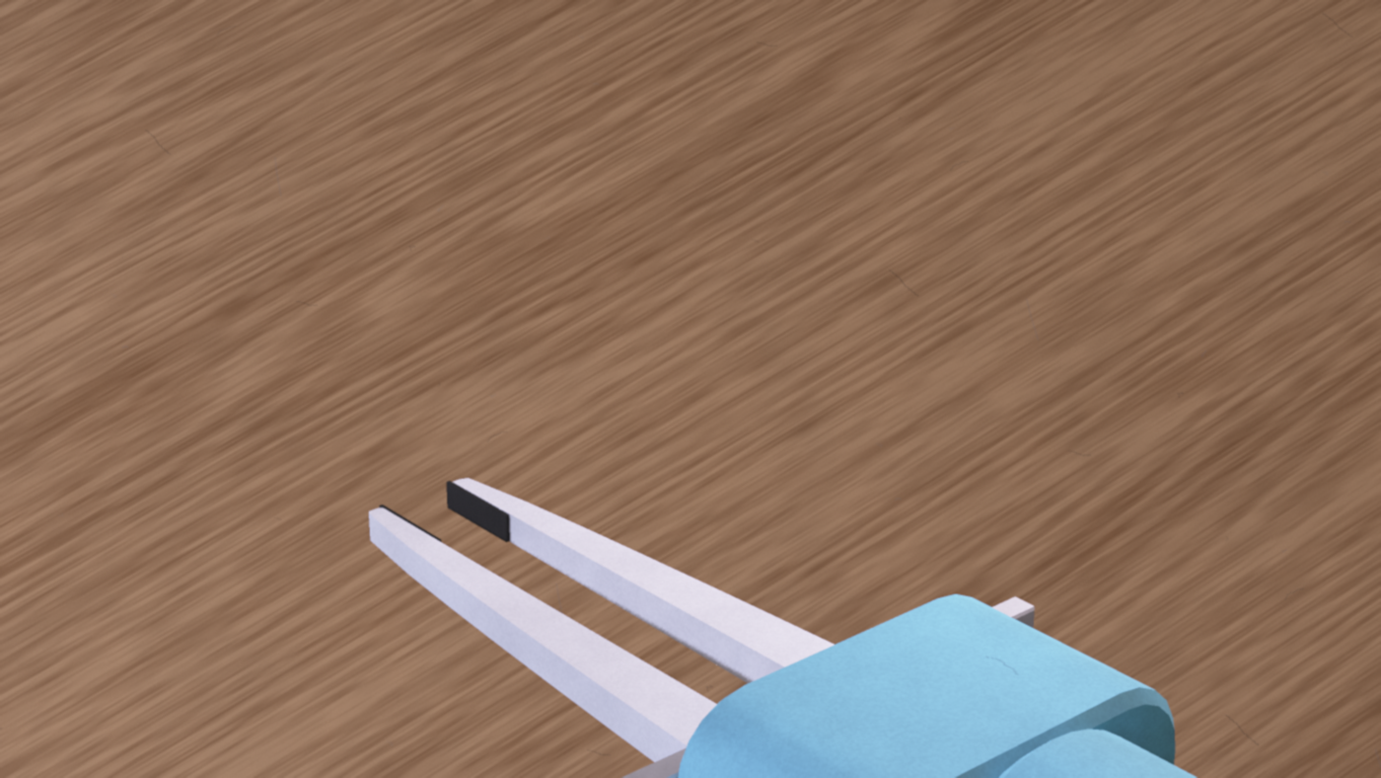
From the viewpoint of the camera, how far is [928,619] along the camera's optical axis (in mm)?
470

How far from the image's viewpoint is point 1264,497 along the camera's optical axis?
5.443ft

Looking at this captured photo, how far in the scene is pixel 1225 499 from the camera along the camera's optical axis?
5.442 ft

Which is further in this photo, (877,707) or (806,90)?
(806,90)

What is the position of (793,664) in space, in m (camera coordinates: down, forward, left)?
(0.048, 0.456, -0.018)

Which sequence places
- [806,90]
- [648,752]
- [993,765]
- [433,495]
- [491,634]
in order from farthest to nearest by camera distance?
[806,90] → [433,495] → [491,634] → [648,752] → [993,765]

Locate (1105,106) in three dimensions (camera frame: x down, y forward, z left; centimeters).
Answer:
(-19.2, 177.5, -28.1)

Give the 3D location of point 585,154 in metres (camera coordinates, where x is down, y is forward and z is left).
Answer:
(-0.158, 1.764, 0.071)

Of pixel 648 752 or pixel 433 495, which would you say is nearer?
pixel 648 752

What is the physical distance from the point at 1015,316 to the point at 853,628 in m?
0.24

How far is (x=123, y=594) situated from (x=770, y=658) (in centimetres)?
120.2

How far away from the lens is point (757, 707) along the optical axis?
444 mm

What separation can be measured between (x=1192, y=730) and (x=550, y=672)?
3.787 ft

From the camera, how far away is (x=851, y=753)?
43.0 centimetres

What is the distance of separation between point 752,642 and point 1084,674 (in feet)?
0.25

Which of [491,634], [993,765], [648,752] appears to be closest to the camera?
[993,765]

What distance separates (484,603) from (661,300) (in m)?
1.21

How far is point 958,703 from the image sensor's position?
1.457 feet

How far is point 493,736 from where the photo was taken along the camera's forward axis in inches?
62.99

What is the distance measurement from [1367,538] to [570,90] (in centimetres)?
60.4

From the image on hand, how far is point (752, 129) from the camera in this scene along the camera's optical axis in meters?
1.77

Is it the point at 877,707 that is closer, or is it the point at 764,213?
the point at 877,707

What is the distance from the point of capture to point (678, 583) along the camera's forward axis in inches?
20.69
